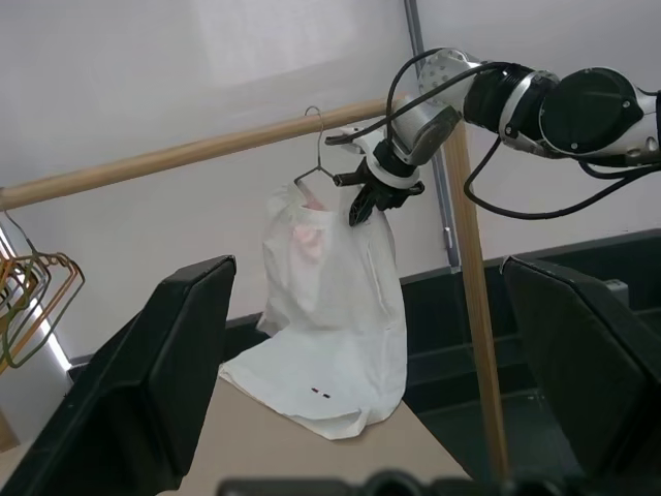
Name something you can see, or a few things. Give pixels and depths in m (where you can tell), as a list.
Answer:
- wire hanger (319, 167)
- white shorts (327, 311): 0.606 m

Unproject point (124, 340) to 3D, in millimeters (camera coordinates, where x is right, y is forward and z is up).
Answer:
(-34, 66, -15)

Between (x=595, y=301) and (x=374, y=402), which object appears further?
(x=374, y=402)

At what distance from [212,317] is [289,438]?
0.395 metres

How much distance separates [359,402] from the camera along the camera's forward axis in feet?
1.512

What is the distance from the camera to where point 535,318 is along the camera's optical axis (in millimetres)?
90

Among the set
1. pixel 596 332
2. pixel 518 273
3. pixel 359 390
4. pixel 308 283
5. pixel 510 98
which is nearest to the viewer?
pixel 596 332

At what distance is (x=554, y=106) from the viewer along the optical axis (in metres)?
0.330

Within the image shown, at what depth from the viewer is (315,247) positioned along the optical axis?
1.957 feet

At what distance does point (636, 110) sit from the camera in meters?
0.300

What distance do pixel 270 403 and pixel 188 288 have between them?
46.0 centimetres

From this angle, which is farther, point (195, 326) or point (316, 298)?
point (316, 298)

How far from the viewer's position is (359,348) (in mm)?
554

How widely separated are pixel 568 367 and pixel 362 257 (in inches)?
19.28

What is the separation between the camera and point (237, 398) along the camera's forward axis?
0.523m

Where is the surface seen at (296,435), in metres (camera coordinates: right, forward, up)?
(-0.036, 0.435, -0.203)

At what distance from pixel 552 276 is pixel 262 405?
1.550 ft

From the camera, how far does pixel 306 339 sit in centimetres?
61.2
